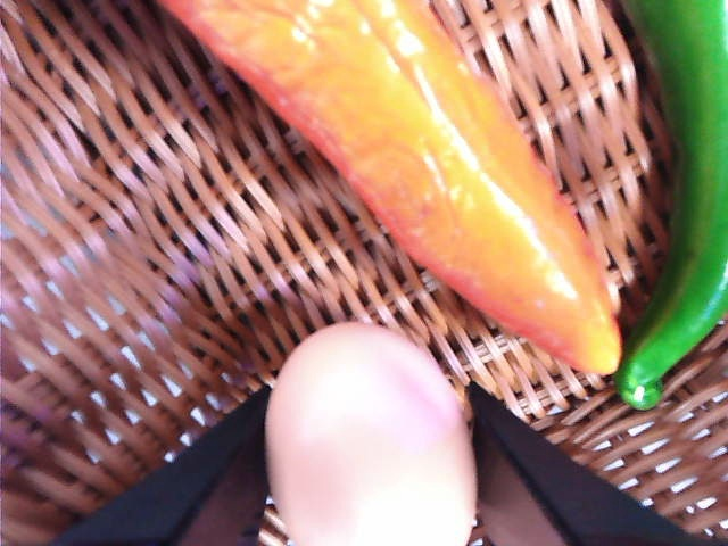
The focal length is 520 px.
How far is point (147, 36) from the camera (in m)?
0.11
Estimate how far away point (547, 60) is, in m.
0.11
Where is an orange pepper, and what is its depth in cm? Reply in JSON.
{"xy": [432, 171], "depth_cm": 9.0}
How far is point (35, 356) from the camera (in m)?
0.10
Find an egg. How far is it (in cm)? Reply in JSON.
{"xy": [370, 445], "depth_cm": 9.1}
